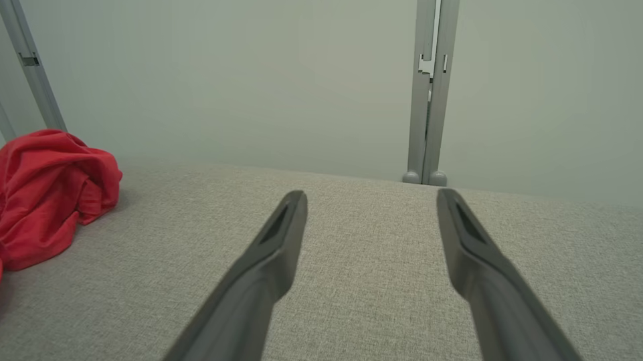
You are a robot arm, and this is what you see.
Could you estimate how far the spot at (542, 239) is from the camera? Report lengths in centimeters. 30cm
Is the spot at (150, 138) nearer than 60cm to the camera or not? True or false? false
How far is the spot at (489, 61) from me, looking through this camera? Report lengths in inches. 22in
